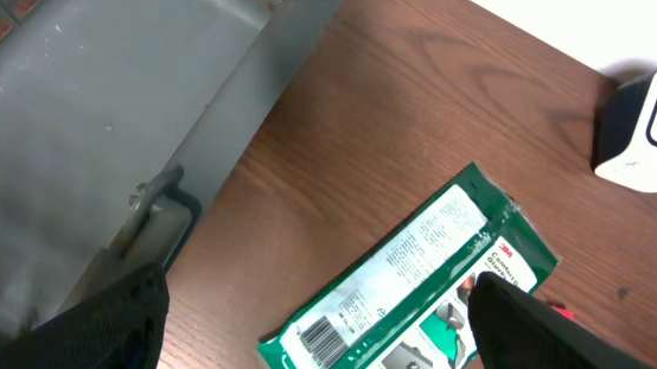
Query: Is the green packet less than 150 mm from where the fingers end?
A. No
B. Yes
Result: A.
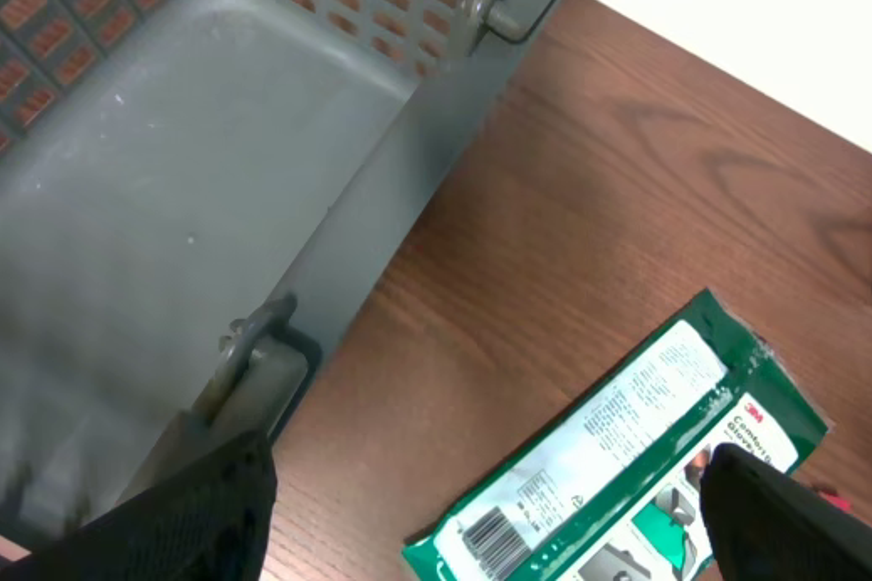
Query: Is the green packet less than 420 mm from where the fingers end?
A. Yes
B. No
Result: A.
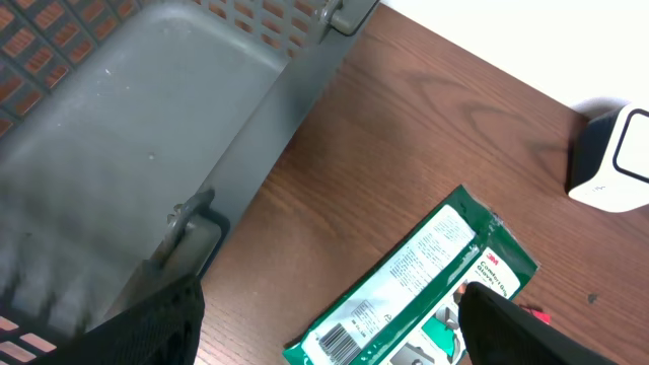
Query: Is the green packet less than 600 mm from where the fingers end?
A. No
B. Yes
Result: B.
